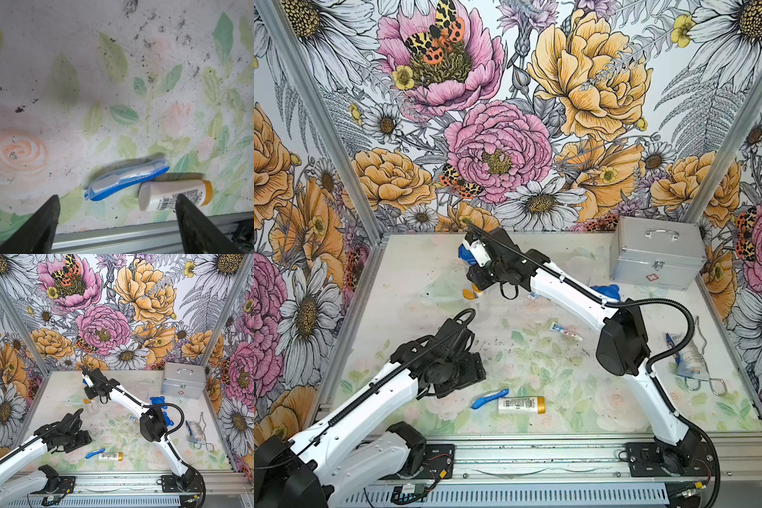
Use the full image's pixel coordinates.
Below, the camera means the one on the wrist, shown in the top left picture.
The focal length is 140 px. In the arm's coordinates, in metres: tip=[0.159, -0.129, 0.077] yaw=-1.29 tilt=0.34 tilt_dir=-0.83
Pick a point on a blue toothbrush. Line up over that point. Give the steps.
Blue toothbrush: pixel (127, 178)
Where the gripper would land: (100, 151)
Error right in the image ≈ 0.028 m
Error up in the image ≈ -0.030 m
Image right, in the arm's axes = (cos(yaw), sin(yaw)) = (cos(-1.29), sin(-1.29)) = (0.277, -0.961)
Image up, in the arm's axes = (-sin(yaw), cos(yaw)) = (0.961, 0.277)
Move = error right × image right + error up × image up = 0.028 × (0.277, -0.961) + (-0.030) × (0.961, 0.277) = (-0.021, -0.035) m
New position = tip + move = (0.159, -0.129) + (-0.021, -0.035) = (0.138, -0.164) m
Length of the move = √((-0.021)² + (-0.035)²) = 0.041 m
Already lined up (within 0.02 m)? 0.041 ≥ 0.02, so no
